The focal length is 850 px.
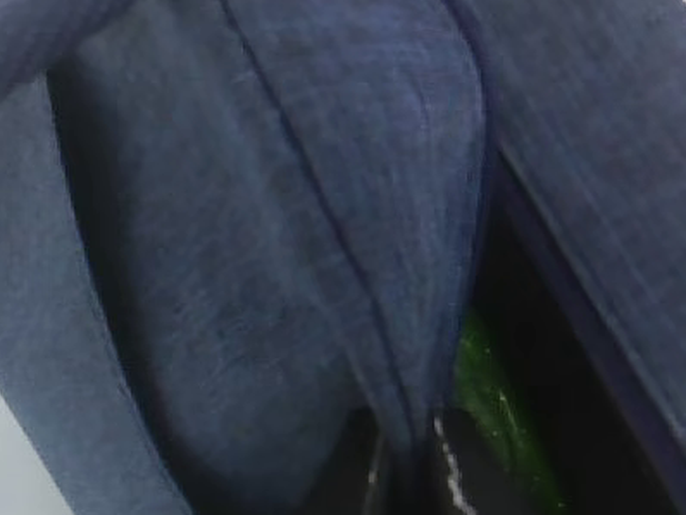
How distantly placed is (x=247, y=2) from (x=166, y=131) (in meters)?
0.032

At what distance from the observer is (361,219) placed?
0.104 metres

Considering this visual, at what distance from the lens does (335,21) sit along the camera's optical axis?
11.1 centimetres

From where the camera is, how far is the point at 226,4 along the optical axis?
10.8cm

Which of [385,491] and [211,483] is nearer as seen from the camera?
[385,491]

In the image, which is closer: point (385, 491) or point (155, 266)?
point (385, 491)

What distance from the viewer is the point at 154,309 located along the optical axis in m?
0.146

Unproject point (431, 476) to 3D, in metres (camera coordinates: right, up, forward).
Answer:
(0.011, -0.026, 0.102)

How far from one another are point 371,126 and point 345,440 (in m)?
0.041

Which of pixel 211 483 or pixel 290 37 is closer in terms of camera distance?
pixel 290 37

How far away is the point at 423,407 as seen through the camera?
103 millimetres

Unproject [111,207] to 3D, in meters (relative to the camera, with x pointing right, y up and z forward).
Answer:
(-0.040, 0.009, 0.149)

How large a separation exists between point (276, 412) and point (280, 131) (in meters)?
0.046

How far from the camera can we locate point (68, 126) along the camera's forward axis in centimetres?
15.0

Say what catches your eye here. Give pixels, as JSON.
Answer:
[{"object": "smooth dark-green cucumber", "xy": [495, 409]}]

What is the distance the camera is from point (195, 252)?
0.136 m

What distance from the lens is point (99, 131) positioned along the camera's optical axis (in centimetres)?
14.5
